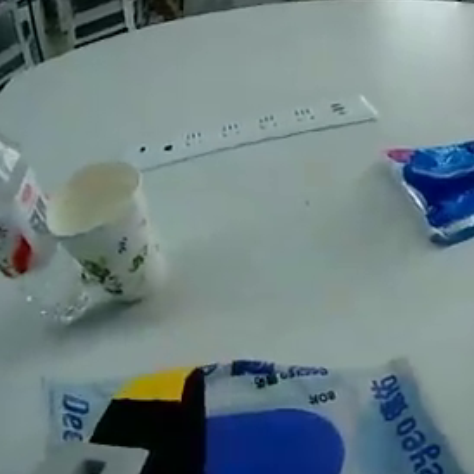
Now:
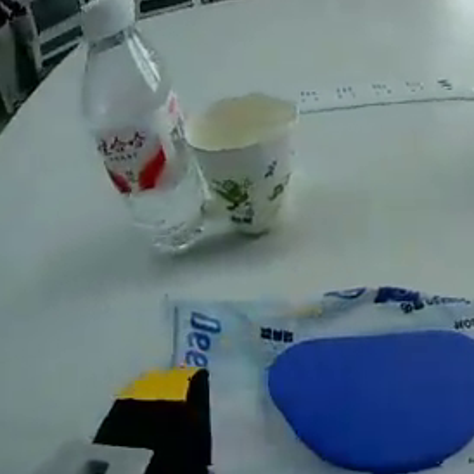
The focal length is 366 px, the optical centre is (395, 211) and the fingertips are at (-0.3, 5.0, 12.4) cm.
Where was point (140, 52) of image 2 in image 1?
out of view
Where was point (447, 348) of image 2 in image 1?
[294, 428]
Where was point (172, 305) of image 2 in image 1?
[48, 387]
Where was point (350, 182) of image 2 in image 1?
[222, 237]
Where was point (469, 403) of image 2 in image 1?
out of view
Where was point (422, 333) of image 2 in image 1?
[271, 412]
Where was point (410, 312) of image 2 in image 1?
[263, 387]
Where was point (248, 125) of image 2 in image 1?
[95, 203]
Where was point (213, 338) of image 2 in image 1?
[83, 419]
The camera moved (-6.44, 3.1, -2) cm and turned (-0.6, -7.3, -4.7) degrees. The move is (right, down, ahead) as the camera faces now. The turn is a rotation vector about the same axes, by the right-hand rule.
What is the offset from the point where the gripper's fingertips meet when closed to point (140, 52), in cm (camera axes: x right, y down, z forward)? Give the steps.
Match in image 1: out of view, so can't triangulate
Estimated depth ~ 14.6 cm
Right of the camera ~ -13.6 cm
Down from the camera ~ -8.4 cm
Offset = (right, down, depth) - fingertips = (-13.6, -8.4, 14.6) - (-0.3, 5.0, 12.4) = (-13.3, -13.4, 2.2) cm
Between the fingers? no
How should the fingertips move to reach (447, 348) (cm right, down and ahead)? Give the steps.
Match in image 1: (294, 428)
Lens distortion: too large to triangulate
Estimated depth ~ 17.9 cm
Right of the camera ~ 2.7 cm
Down from the camera ~ 7.1 cm
Offset = (right, down, depth) - fingertips = (2.7, 7.1, 17.9) - (-0.3, 5.0, 12.4) = (3.0, 2.1, 5.5) cm
Between the fingers? no
